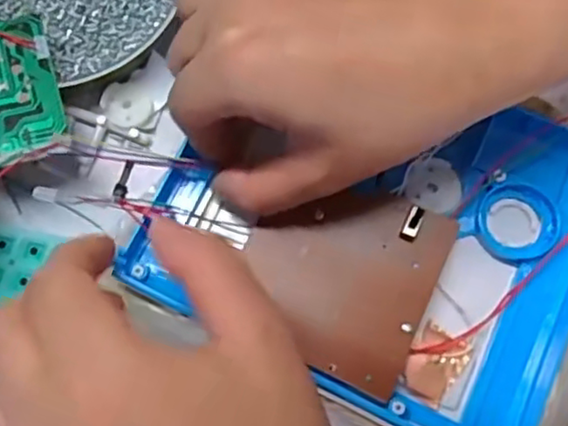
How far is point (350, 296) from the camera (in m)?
0.254
